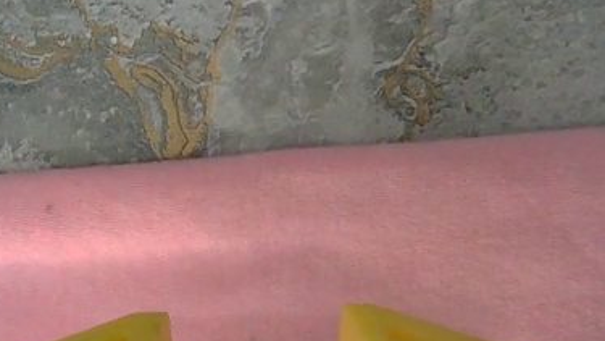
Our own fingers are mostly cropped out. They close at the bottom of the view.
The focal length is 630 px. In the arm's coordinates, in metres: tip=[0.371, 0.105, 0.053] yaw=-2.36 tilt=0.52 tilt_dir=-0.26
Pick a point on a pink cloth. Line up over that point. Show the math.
Pink cloth: pixel (592, 251)
Going straight down, the gripper lands at: (304, 274)
Offset right in the picture ≈ 0.054 m
Offset up in the picture ≈ 0.007 m
Picture right, in the arm's axes = (cos(yaw), sin(yaw)) = (cos(-2.36), sin(-2.36)) = (-0.710, -0.704)
Picture up, in the arm's axes = (-sin(yaw), cos(yaw)) = (0.704, -0.710)
Move = offset right * picture right + offset up * picture up = 0.054 * (-0.710, -0.704) + 0.007 * (0.704, -0.710) = (-0.033, -0.043) m
Target = tip + move = (0.371, 0.105) + (-0.033, -0.043) = (0.338, 0.062) m
Length of the move = sqrt((-0.033)^2 + (-0.043)^2) = 0.054 m
Lined up before moving (within 0.02 m)? 0.054 >= 0.02, so no
